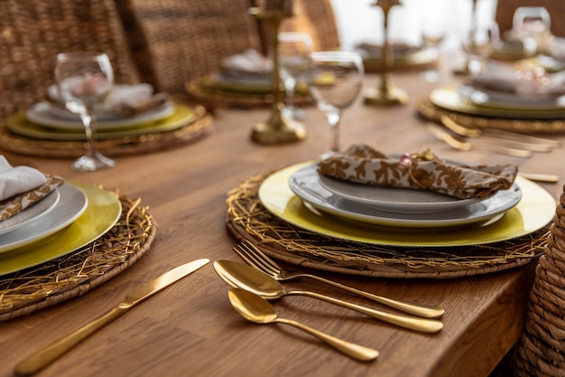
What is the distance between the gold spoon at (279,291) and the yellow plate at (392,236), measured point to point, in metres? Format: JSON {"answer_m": 0.162}
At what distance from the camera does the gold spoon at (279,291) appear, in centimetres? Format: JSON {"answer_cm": 96.1}
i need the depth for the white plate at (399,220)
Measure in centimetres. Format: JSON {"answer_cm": 104.0}
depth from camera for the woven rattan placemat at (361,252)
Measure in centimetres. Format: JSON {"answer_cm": 103.6}
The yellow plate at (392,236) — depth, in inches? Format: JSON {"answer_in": 41.8}
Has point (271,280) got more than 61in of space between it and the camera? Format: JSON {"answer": false}
